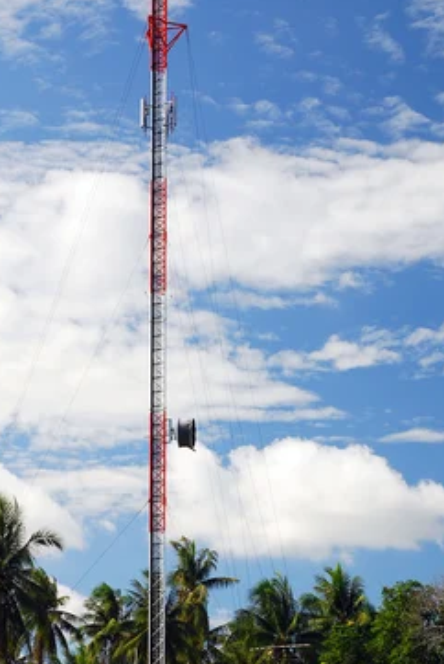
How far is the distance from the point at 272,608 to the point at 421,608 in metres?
20.2

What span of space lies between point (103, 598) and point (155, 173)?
103ft

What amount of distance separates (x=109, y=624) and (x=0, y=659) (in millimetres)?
8930

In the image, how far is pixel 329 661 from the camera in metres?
50.2

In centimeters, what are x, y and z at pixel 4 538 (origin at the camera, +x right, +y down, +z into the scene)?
(-962, 913, 5325)

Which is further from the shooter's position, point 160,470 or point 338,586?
point 338,586

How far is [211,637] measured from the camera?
6698cm

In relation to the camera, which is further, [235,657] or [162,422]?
[235,657]

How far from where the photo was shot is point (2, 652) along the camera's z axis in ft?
174

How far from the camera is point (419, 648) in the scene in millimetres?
46353

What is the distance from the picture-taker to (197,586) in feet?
213

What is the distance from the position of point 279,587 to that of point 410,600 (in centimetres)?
2048

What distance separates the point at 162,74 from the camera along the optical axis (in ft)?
146

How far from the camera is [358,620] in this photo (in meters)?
60.8

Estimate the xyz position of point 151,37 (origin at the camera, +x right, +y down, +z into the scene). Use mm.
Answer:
(-2552, -10551, 44379)

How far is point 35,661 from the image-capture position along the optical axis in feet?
197

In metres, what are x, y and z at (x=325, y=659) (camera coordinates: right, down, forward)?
(4.34, 13.68, 50.56)

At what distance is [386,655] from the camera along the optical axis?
47.5 m

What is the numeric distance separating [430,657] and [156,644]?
10.8 metres

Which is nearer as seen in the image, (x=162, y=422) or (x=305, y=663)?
(x=162, y=422)

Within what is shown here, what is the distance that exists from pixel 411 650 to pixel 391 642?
158 cm
